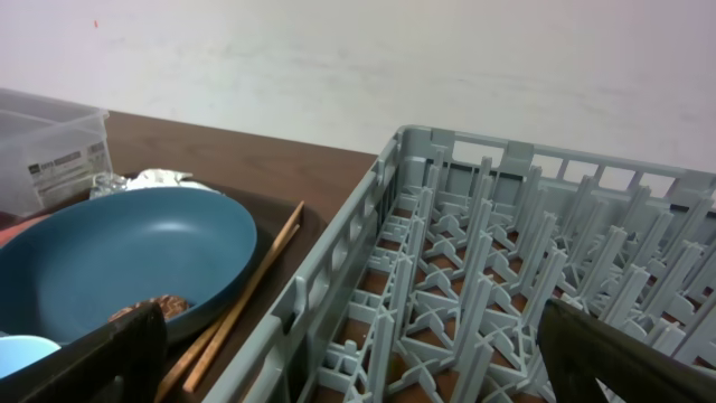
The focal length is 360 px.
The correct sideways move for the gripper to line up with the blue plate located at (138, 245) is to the left.
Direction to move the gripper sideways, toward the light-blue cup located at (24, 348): left.
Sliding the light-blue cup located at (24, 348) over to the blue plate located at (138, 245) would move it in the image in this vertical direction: up.
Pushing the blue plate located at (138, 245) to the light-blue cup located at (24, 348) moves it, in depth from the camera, closer
